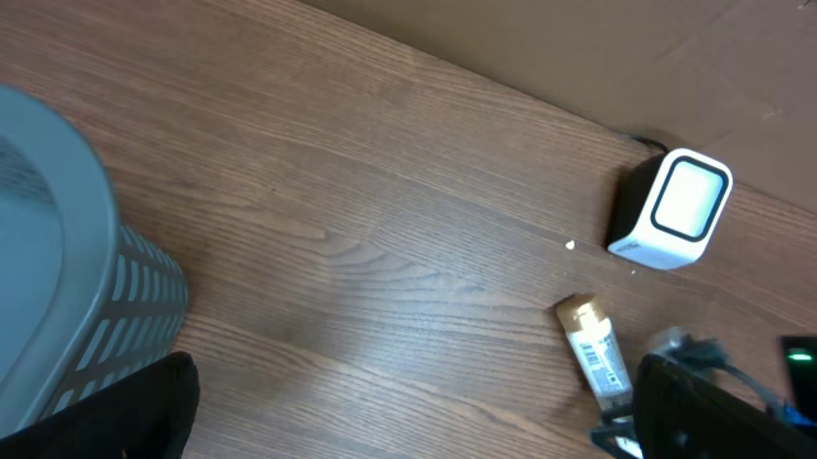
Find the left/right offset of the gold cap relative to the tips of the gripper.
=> 0.183 meters right
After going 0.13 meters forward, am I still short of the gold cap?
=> yes
